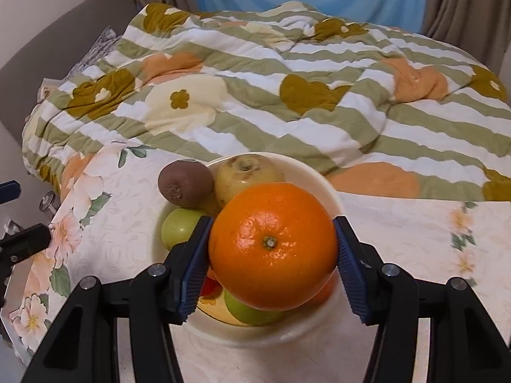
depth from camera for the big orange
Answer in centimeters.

roughly 9.0 centimetres

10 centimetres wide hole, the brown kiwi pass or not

yep

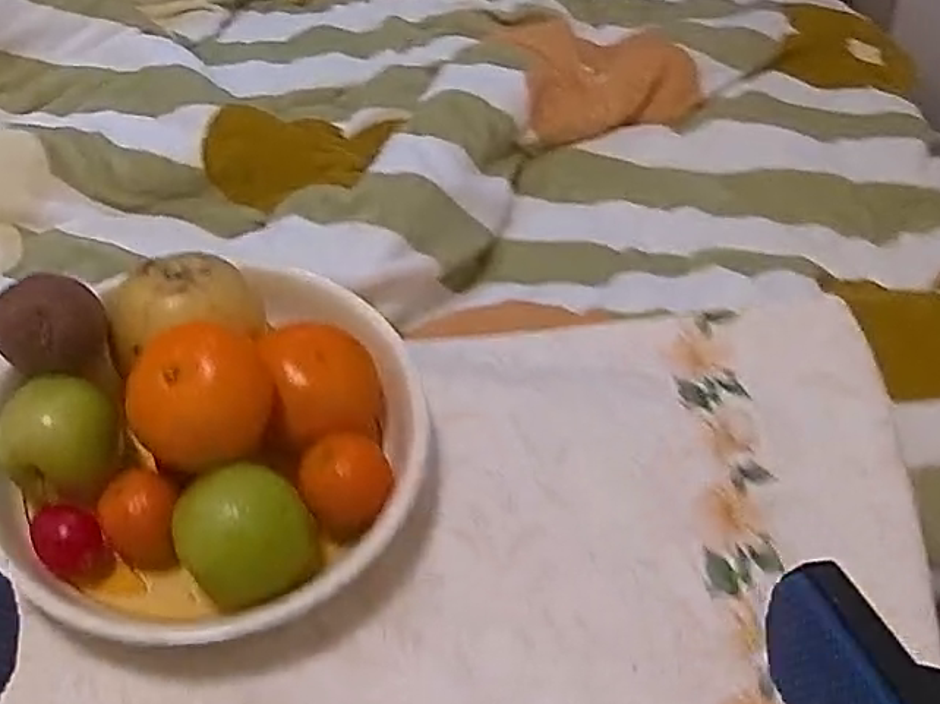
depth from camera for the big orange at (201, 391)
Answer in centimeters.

roughly 32.9 centimetres

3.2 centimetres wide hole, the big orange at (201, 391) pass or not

nope

